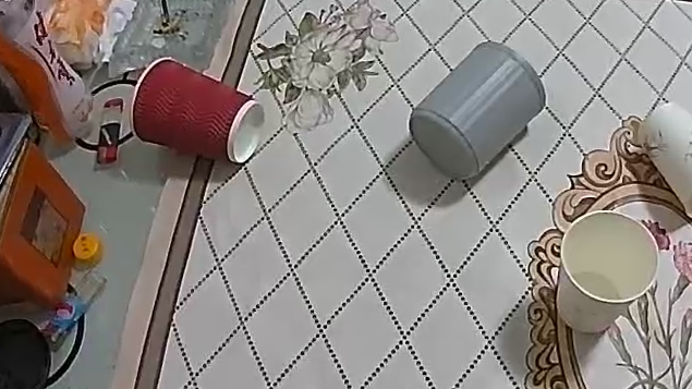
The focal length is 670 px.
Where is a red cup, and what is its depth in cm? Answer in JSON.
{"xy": [197, 124], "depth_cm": 59.2}
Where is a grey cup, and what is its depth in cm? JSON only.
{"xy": [475, 124], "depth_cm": 55.2}
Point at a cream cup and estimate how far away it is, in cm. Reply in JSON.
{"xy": [605, 269], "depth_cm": 48.1}
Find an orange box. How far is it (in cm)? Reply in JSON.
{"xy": [17, 239], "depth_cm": 50.8}
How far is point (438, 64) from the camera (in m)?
0.683
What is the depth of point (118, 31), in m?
0.731
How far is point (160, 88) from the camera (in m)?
0.595
